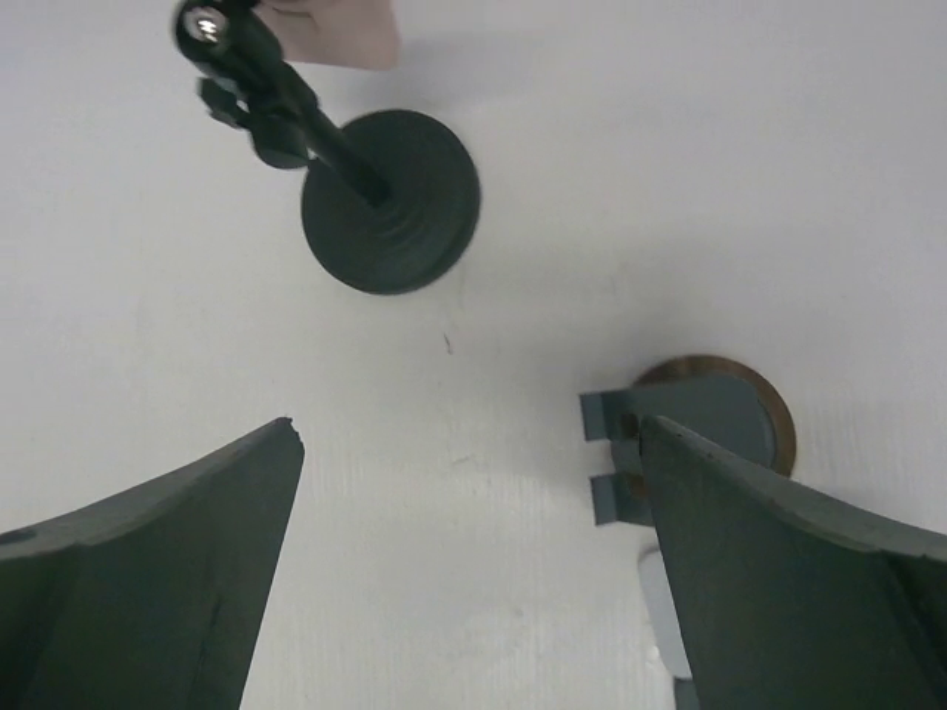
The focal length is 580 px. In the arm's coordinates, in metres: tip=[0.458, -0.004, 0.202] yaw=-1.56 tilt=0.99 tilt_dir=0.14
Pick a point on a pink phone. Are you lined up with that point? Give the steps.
Pink phone: at (344, 33)
Going straight down, the gripper lands at: (541, 424)
Error right in the image: about -0.067 m
Error up in the image: about 0.165 m
Image right, in the arm's axes = (cos(yaw), sin(yaw)) = (cos(-1.56), sin(-1.56)) = (0.011, -1.000)
Image up, in the arm's axes = (-sin(yaw), cos(yaw)) = (1.000, 0.011)
Move = error right * image right + error up * image up = -0.067 * (0.011, -1.000) + 0.165 * (1.000, 0.011) = (0.164, 0.069) m
Target = tip + move = (0.458, -0.004) + (0.164, 0.069) = (0.622, 0.065) m
Distance to move = sqrt(0.164^2 + 0.069^2) = 0.178 m
Lined up (within 0.02 m)? 0.178 >= 0.02, so no
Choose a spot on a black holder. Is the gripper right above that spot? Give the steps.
Black holder: at (392, 184)
Going straight down, the gripper lands at: (541, 424)
Error right in the image: about -0.081 m
Error up in the image: about 0.141 m
Image right, in the arm's axes = (cos(yaw), sin(yaw)) = (cos(-1.56), sin(-1.56)) = (0.011, -1.000)
Image up, in the arm's axes = (-sin(yaw), cos(yaw)) = (1.000, 0.011)
Move = error right * image right + error up * image up = -0.081 * (0.011, -1.000) + 0.141 * (1.000, 0.011) = (0.140, 0.083) m
Target = tip + move = (0.458, -0.004) + (0.140, 0.083) = (0.598, 0.079) m
Distance to move = sqrt(0.140^2 + 0.083^2) = 0.163 m
Lined up (within 0.02 m)? 0.163 >= 0.02, so no
